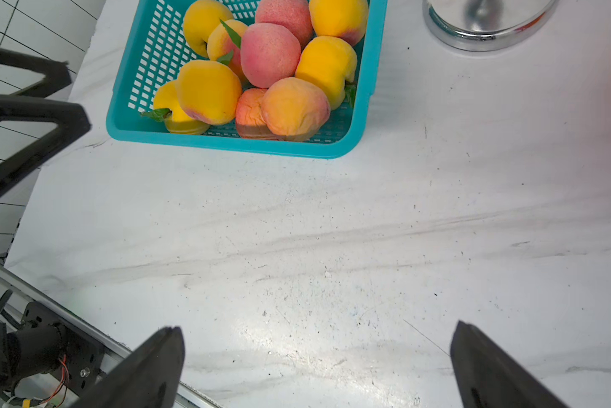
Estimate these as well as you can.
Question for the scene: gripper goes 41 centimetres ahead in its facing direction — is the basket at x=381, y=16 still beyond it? Nope.
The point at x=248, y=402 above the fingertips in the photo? Nope.
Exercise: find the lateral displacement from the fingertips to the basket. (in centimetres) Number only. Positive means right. +6.2
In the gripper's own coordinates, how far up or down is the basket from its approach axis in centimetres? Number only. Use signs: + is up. +9.9
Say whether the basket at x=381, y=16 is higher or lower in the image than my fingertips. Higher.
